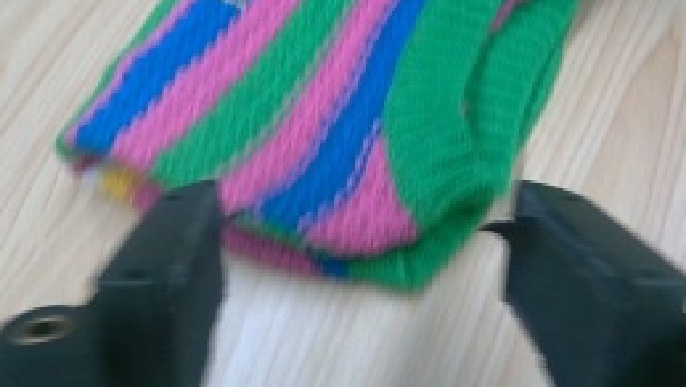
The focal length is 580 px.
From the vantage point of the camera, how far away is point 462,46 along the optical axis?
186mm

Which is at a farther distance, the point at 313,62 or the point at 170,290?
the point at 313,62

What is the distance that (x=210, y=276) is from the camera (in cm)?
9.3

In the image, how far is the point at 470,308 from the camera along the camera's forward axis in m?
0.150

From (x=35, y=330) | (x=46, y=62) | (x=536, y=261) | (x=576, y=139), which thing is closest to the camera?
(x=35, y=330)

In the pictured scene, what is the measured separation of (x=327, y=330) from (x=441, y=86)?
0.082 m

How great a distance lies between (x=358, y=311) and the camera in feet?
0.506

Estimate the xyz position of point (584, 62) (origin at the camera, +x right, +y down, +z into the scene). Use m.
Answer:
(0.076, -0.041, 0.187)

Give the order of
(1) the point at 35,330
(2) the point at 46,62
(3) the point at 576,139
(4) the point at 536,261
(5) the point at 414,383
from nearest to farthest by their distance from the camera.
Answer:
1. (1) the point at 35,330
2. (4) the point at 536,261
3. (5) the point at 414,383
4. (3) the point at 576,139
5. (2) the point at 46,62

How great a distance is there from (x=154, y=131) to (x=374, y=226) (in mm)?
78

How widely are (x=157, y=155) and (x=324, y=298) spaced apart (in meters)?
0.070

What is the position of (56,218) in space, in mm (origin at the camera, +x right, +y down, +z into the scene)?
(-97, 9, 191)

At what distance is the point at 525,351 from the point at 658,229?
1.96 inches

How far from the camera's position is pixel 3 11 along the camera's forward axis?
25.4 centimetres

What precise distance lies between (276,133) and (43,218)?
0.285 feet

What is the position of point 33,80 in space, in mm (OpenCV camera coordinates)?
(-123, -45, 228)

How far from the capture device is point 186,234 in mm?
87

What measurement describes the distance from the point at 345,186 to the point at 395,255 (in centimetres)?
2.5

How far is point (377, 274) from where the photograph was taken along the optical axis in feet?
0.515

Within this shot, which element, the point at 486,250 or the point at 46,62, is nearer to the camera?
the point at 486,250

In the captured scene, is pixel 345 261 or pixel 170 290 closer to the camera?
pixel 170 290

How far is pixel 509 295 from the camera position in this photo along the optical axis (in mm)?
106

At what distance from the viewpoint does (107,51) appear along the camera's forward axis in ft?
0.752
